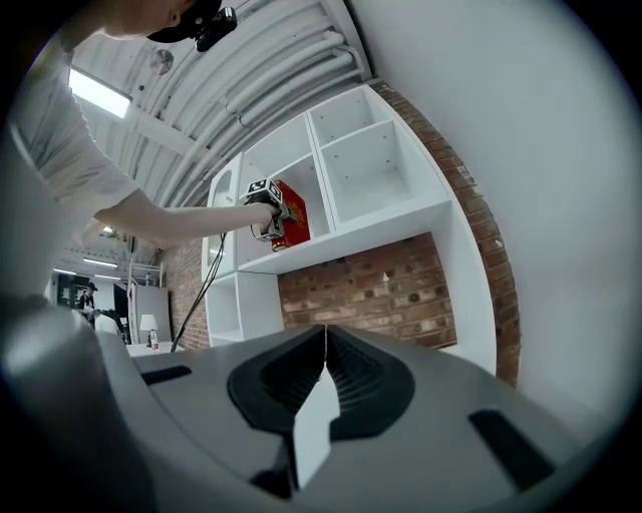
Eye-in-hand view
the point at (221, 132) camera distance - 45 inches
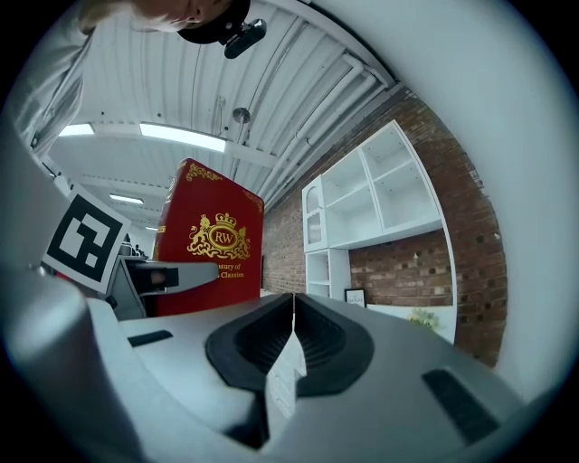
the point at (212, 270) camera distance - 6 inches
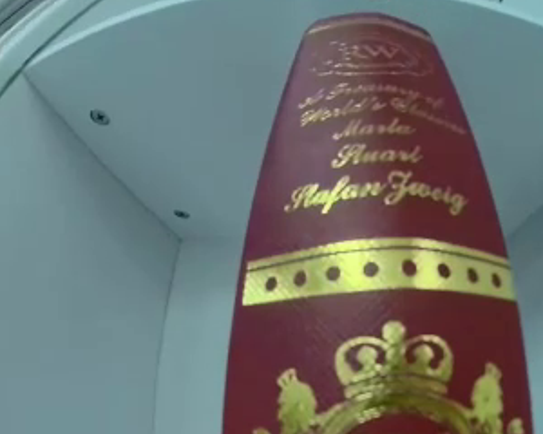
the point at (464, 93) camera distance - 5 inches
